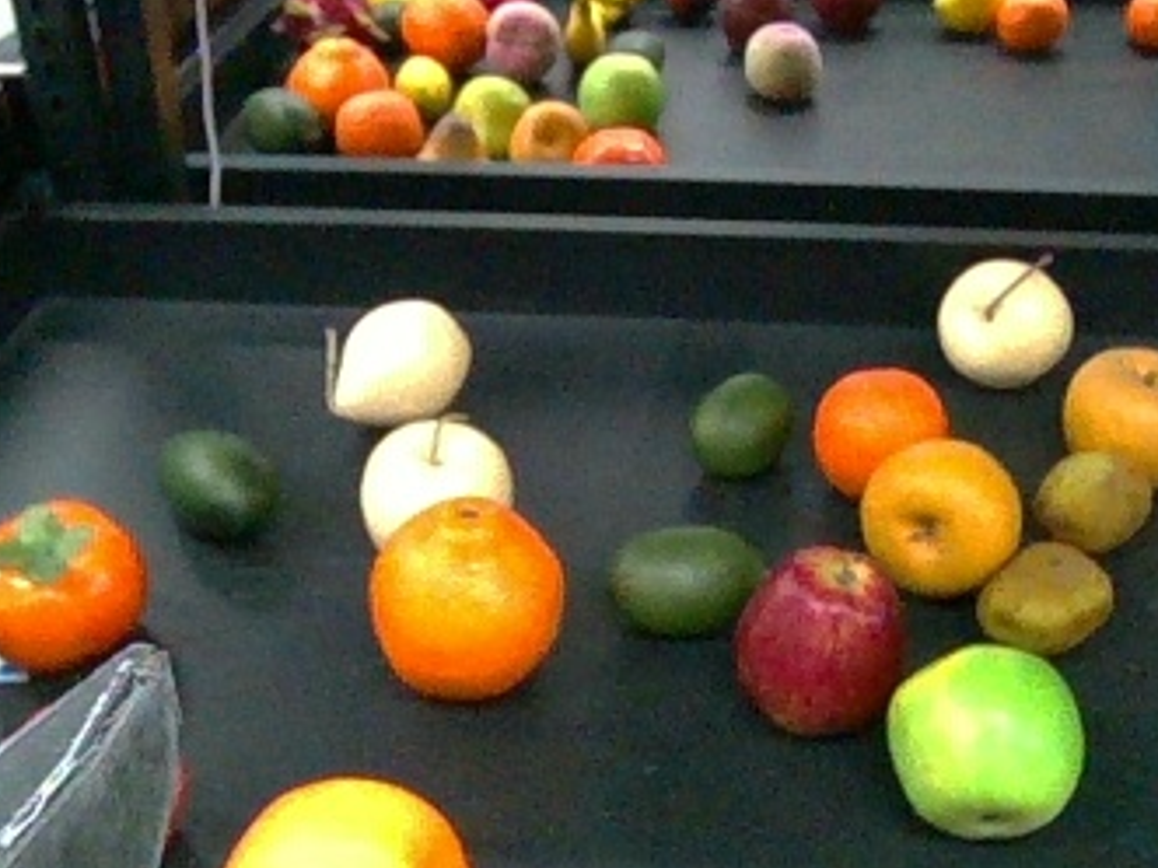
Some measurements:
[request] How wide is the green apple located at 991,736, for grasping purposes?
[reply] roughly 8.5 cm
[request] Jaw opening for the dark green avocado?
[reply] The dark green avocado: about 6.6 cm.
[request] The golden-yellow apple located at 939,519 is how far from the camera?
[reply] Roughly 74.0 cm from the viewpoint.
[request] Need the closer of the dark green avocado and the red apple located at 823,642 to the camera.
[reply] the red apple
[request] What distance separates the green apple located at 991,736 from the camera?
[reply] Roughly 58.8 cm from the viewpoint.
